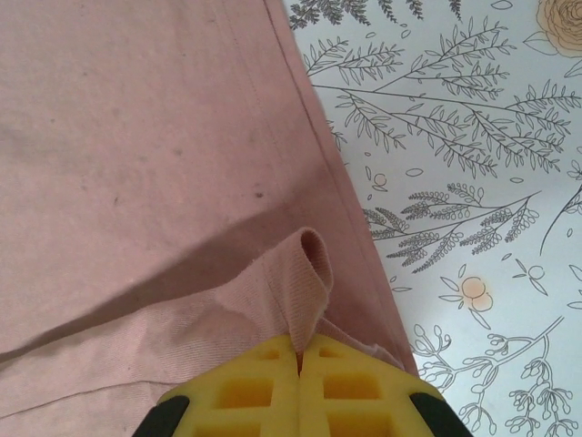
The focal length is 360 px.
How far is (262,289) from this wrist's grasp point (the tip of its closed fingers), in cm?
2.8

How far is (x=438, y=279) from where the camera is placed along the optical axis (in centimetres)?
16.9

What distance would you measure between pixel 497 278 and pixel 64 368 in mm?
215

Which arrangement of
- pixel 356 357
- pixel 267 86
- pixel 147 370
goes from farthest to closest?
pixel 267 86 > pixel 147 370 > pixel 356 357

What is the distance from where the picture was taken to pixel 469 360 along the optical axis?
16.7cm

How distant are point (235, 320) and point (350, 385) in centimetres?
6.9

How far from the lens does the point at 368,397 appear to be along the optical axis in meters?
0.071

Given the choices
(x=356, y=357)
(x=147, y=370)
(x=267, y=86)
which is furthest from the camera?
(x=267, y=86)

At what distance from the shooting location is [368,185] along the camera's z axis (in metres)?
0.173

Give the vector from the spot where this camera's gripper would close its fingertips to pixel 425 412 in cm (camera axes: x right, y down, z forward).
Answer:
(2.0, -0.4, -3.6)

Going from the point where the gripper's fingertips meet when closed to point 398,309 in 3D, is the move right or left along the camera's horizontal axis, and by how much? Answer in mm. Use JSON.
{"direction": "right", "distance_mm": 49}

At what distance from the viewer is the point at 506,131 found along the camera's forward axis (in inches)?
6.56

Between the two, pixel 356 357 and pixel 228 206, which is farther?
pixel 228 206

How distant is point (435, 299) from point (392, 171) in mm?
65

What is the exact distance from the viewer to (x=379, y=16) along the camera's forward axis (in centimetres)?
17.4

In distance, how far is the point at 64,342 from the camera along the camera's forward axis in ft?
0.585

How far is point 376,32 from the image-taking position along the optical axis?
174 mm

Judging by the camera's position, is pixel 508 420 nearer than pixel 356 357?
No

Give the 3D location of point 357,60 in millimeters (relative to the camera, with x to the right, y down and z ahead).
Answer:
(32, -78, 175)

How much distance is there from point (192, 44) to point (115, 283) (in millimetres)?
131

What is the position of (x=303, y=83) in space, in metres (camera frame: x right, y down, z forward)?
(0.005, -0.067, 0.177)

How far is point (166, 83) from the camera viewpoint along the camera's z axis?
185mm

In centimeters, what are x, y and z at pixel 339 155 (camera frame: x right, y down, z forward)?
(2.3, -3.1, 17.5)

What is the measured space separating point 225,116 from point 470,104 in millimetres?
120

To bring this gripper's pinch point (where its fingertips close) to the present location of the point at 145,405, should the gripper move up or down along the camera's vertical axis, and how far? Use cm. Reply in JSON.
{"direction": "down", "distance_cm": 5.2}

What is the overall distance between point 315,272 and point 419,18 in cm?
14.5
